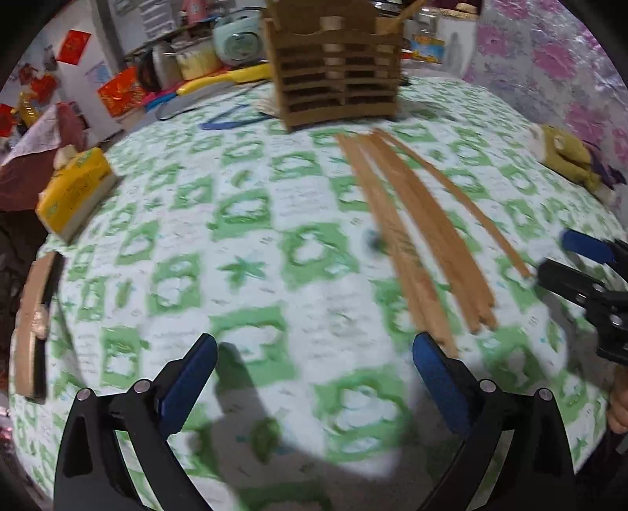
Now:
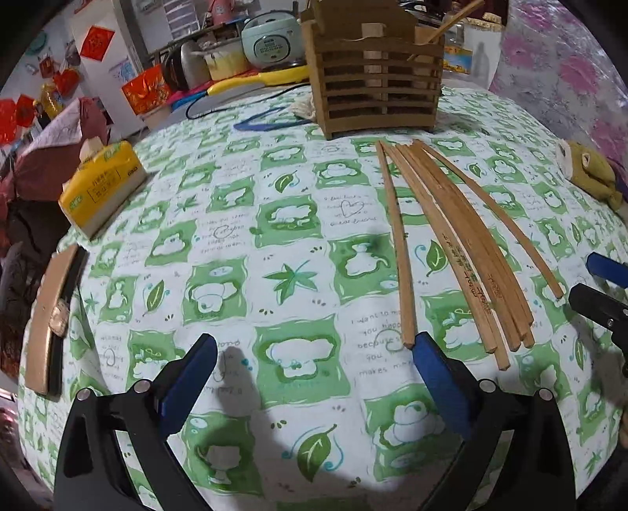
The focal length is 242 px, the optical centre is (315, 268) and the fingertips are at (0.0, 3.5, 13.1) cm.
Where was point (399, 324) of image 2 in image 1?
[346, 308]
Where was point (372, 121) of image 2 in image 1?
[331, 113]
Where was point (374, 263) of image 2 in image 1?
[322, 250]
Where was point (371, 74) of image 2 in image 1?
[330, 67]
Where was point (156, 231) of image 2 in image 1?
[124, 233]
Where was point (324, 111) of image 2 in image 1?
[283, 106]
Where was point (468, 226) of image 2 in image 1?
[423, 210]
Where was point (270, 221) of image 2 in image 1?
[225, 216]
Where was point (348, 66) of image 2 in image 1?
[306, 60]
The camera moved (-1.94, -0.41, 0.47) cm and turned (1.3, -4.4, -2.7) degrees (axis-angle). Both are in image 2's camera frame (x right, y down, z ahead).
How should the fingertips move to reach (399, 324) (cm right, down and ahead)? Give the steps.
Same point in image 1: (346, 308)
Lens distortion: too large to triangulate
Depth by eye ~ 11.8 cm
Right of the camera ~ 4.4 cm
Down from the camera ~ 2.9 cm
Offset = (right, down, depth) - fingertips = (4.4, 2.9, 11.8) - (0.0, 3.5, 13.1) = (4.4, -0.6, -1.3) cm
Would closing now pinch that exact spot? maybe
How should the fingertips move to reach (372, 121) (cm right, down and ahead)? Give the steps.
Same point in image 1: (331, 113)
Lens distortion: too large to triangulate
Depth by eye ~ 22.8 cm
Right of the camera ~ 6.3 cm
Down from the camera ~ -16.2 cm
Offset = (right, down, depth) - fingertips = (6.3, -16.2, 22.8) - (0.0, 3.5, 13.1) = (6.3, -19.7, 9.7) cm
Would closing now pinch that exact spot? no
